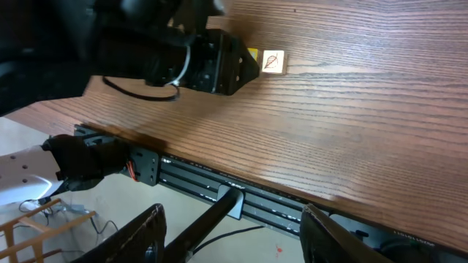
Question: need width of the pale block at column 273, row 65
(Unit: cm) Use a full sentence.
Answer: The width across the pale block at column 273, row 65 works out to 3.2 cm.

